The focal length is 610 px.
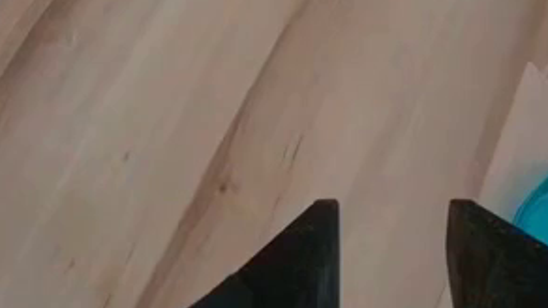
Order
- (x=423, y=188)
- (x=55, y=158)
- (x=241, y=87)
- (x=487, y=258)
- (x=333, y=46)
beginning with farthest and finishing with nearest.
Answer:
(x=423, y=188) → (x=333, y=46) → (x=241, y=87) → (x=55, y=158) → (x=487, y=258)

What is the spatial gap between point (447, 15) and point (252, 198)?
145 millimetres

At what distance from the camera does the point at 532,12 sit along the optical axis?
0.342 m

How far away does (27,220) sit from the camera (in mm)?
217

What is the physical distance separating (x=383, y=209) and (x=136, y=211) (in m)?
0.116

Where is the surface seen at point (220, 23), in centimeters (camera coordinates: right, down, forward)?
(-2.1, -5.3, 25.1)

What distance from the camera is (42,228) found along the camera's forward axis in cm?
21.9

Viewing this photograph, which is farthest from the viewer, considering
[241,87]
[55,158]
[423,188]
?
[423,188]

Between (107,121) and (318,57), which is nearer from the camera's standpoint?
(107,121)

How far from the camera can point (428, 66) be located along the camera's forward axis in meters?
0.303

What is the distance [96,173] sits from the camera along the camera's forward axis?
0.747 ft

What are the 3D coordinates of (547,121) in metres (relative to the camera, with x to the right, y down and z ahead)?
(0.163, -0.019, 0.345)

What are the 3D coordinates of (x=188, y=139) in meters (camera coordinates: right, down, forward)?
(-0.033, -0.006, 0.244)

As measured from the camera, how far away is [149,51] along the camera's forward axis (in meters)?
0.237

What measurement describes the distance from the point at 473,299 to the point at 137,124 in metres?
0.170

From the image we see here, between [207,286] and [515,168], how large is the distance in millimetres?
188

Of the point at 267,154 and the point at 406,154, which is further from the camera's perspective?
the point at 406,154

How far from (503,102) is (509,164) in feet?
0.115

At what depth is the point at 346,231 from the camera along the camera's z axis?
27.7 cm

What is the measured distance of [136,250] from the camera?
23.3 cm

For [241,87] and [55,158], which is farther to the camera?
[241,87]

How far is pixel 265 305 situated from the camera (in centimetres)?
6.8

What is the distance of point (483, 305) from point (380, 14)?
225 millimetres
